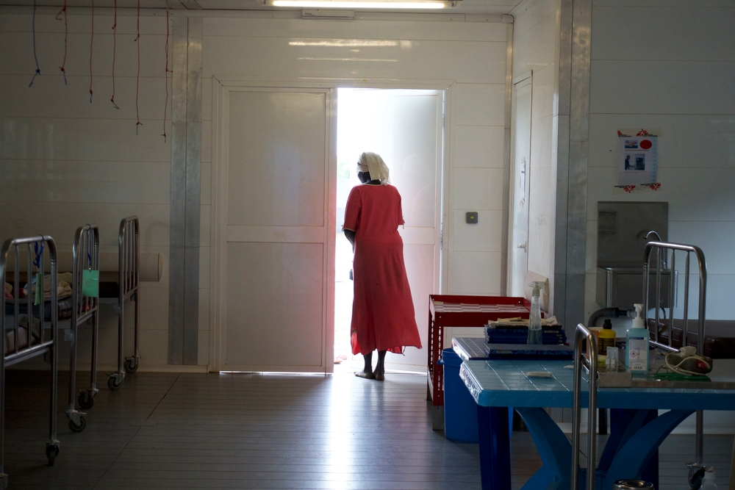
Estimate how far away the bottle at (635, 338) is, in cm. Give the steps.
Opposite edges: (637, 303), (636, 372)
Actual size ≈ 25.1 cm
Size in the image = √((637 − 636)² + (372 − 303)²) = 69 px
Focal length ≈ 1530 px
Depth = focal length × actual size ÷ size in the image = 1530 × 25.1 ÷ 69 = 556.6 cm
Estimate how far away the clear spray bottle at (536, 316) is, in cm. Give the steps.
Opposite edges: (536, 281), (534, 344)
Actual size ≈ 26.1 cm
Size in the image = √((536 − 534)² + (344 − 281)²) = 63 px
Depth = focal length × actual size ÷ size in the image = 1530 × 26.1 ÷ 63 = 633.9 cm
